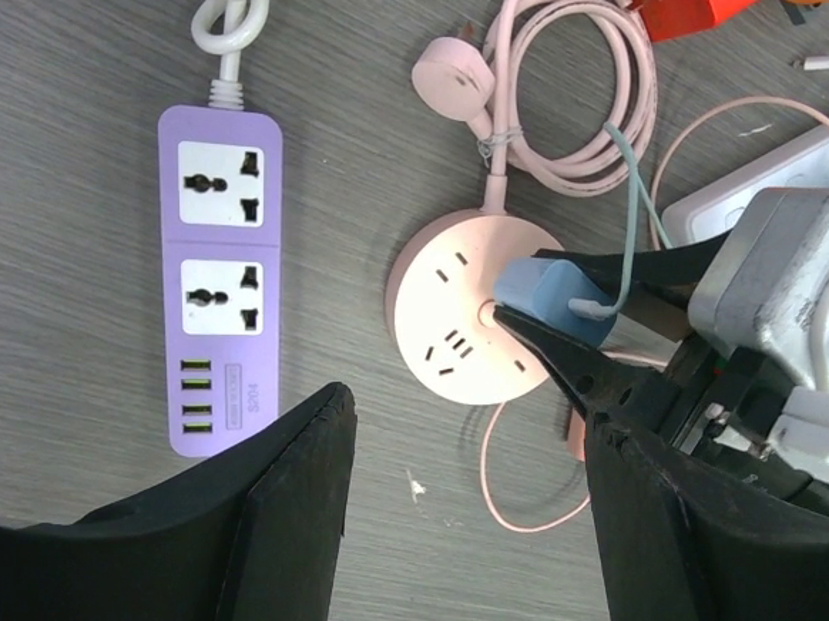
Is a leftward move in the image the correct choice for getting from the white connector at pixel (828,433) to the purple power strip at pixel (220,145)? Yes
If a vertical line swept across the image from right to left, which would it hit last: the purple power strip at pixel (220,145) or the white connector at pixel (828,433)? The purple power strip
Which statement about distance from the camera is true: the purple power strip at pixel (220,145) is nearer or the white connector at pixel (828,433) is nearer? The white connector is nearer
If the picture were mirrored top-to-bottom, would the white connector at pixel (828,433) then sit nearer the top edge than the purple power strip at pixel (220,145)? Yes
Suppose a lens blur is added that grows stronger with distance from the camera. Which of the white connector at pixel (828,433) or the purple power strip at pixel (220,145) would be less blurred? The white connector
